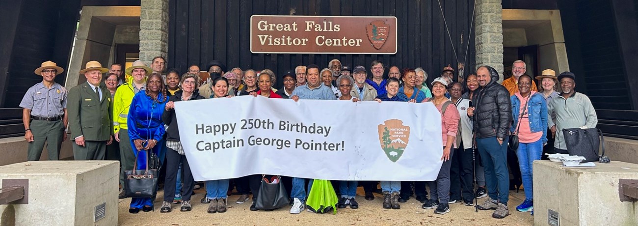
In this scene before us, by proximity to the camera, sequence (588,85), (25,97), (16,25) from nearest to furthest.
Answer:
(25,97), (16,25), (588,85)

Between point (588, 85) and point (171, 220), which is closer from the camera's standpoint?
point (171, 220)

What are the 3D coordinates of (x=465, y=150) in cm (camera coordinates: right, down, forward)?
(191, 49, 505)

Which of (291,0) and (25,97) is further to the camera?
(291,0)

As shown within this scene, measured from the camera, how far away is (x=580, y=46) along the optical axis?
8375 millimetres

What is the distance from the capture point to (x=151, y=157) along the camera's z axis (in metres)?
4.50

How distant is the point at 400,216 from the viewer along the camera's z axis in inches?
176

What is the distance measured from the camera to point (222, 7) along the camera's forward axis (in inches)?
287

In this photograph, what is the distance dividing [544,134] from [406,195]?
1.84m

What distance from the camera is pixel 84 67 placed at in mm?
9484

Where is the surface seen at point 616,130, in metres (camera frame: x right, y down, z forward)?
(5.24, 0.31, 6.84)

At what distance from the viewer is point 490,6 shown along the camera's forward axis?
23.9 feet

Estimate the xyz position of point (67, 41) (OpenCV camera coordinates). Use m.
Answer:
(-5.19, -1.47, 8.01)

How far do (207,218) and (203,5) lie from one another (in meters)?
4.43

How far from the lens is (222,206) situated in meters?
4.62

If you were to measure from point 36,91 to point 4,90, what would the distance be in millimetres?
1843

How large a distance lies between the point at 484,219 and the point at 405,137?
127cm

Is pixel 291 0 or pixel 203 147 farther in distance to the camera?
pixel 291 0

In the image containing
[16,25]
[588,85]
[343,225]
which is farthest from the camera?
[588,85]

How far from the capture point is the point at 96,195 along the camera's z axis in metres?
3.62

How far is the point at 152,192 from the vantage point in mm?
4352

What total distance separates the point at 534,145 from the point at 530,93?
2.03 feet

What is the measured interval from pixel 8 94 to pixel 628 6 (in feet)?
35.3
